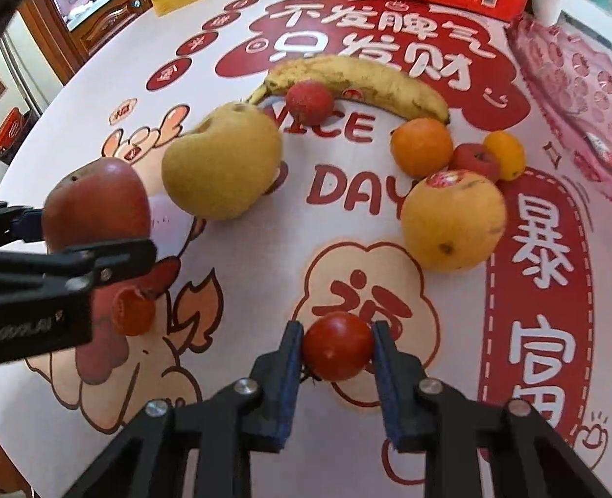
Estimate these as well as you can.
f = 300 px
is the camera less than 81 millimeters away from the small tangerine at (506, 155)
no
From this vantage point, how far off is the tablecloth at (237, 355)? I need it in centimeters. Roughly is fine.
around 15 centimeters
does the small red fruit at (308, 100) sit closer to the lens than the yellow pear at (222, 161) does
no
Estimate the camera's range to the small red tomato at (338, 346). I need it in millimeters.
around 103 millimeters
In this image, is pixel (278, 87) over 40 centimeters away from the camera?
no
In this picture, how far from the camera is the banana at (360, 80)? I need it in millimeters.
around 191 millimeters
